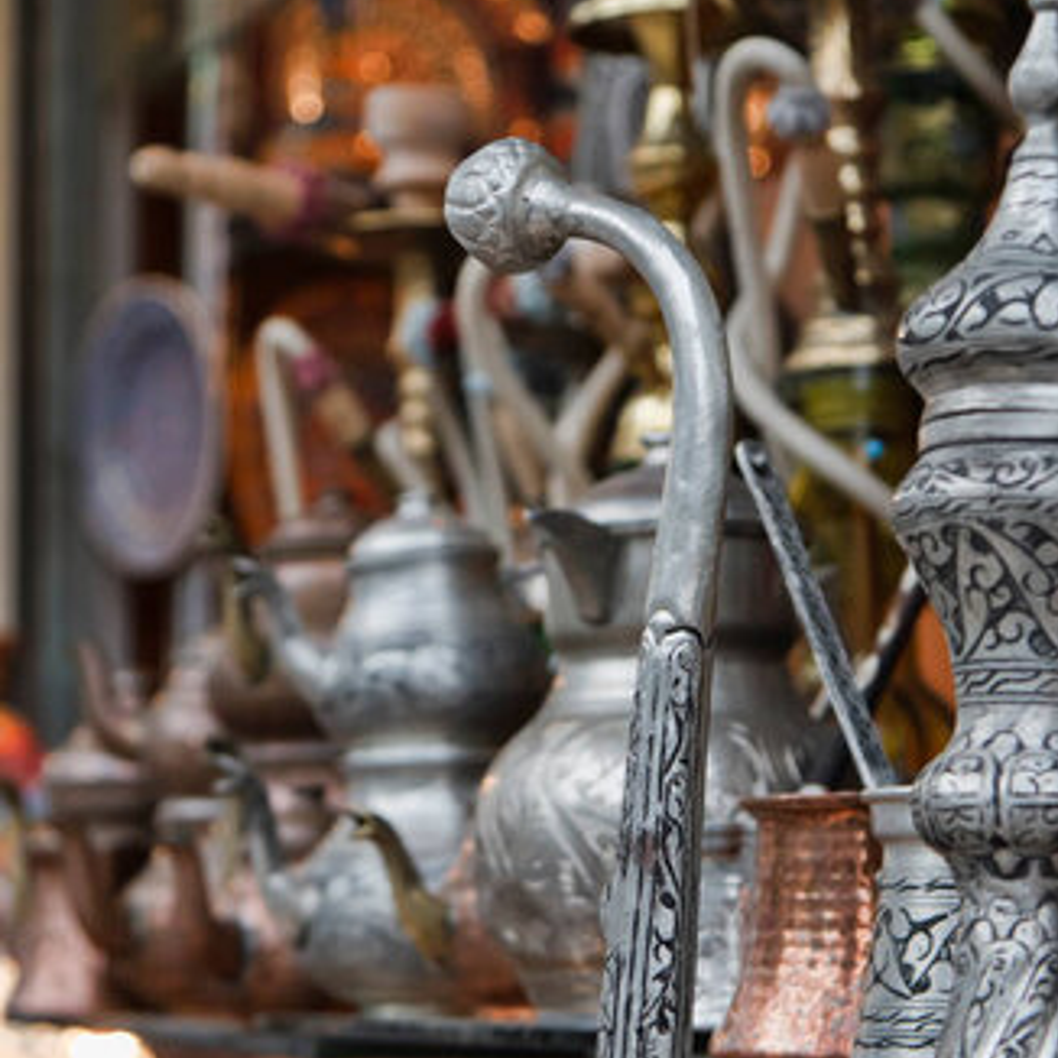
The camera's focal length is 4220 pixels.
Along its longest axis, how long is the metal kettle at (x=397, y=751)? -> 22 cm
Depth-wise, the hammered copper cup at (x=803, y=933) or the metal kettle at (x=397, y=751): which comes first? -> the hammered copper cup
